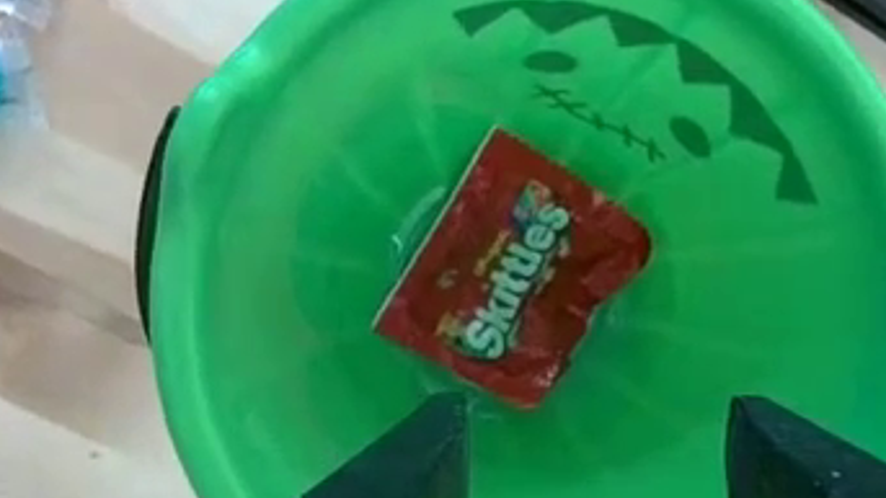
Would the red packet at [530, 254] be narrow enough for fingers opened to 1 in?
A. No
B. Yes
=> A
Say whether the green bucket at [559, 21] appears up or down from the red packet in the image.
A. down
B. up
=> B
